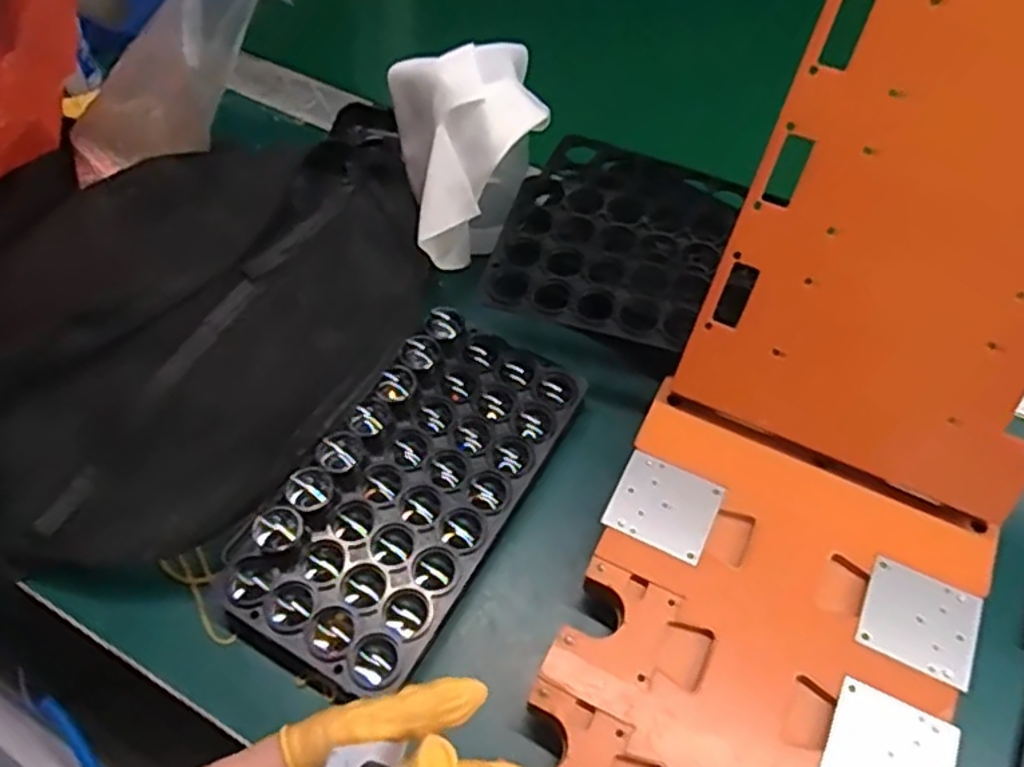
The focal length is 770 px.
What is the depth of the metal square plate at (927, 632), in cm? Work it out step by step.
Opposite edges: (863, 599), (976, 649)
Actual size ≈ 5.4 cm
Size in pixels = √((976 − 863)² + (649 − 599)²) = 124 px
Depth = focal length × actual size / size in pixels = 770 × 5.4 / 124 = 33.5 cm
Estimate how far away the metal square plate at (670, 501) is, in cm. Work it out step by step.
Opposite edges: (616, 485), (711, 528)
Actual size ≈ 5.0 cm
Size in pixels = √((711 − 616)² + (528 − 485)²) = 104 px
Depth = focal length × actual size / size in pixels = 770 × 5.0 / 104 = 37.0 cm
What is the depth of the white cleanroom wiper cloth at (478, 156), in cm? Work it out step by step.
Opposite edges: (466, 44), (465, 266)
Actual size ≈ 13.1 cm
Size in pixels = √((466 − 465)² + (266 − 44)²) = 222 px
Depth = focal length × actual size / size in pixels = 770 × 13.1 / 222 = 45.4 cm
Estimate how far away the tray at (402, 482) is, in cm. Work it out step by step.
Opposite edges: (493, 335), (283, 669)
Actual size ≈ 19.9 cm
Size in pixels = √((493 − 283)² + (669 − 335)²) = 395 px
Depth = focal length × actual size / size in pixels = 770 × 19.9 / 395 = 38.8 cm
